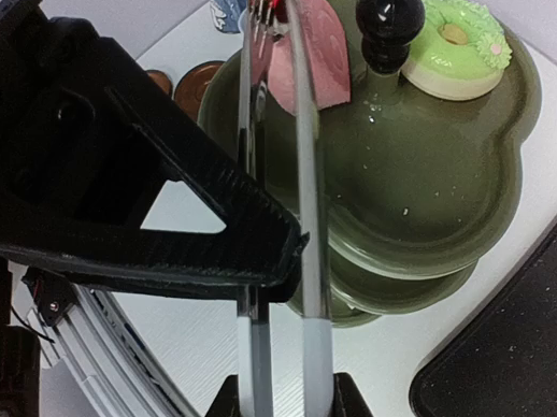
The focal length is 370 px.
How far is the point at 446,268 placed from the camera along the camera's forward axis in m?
0.16

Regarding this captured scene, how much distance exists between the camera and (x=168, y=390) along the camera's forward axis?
412 mm

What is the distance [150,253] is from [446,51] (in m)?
0.17

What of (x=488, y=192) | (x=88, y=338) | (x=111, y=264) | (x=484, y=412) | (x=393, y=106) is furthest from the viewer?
(x=88, y=338)

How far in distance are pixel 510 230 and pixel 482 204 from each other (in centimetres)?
27.9

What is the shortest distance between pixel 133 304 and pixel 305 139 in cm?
42.7

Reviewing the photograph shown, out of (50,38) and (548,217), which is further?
(548,217)

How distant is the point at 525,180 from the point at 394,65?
1.171 ft

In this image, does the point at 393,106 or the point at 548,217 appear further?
the point at 548,217

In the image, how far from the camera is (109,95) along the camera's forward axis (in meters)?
0.08

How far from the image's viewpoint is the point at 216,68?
1.749 ft

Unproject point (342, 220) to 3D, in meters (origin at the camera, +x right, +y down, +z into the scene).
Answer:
(0.030, 0.006, 0.173)

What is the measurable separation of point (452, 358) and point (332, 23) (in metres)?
0.36

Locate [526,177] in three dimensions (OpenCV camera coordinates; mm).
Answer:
(314, -38, 395)

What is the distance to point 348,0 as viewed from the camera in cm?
21.4

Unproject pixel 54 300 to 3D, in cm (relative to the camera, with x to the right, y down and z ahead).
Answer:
(-32.6, 13.3, 45.9)

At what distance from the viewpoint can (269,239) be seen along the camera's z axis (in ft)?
0.25

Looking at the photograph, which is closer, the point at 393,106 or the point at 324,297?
the point at 324,297

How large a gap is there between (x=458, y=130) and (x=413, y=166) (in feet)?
0.11

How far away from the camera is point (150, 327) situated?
439 mm

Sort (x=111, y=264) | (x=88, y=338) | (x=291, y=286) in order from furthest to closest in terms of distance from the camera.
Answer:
(x=88, y=338), (x=291, y=286), (x=111, y=264)

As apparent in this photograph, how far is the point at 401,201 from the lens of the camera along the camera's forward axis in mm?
179

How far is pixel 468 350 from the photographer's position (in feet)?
1.16
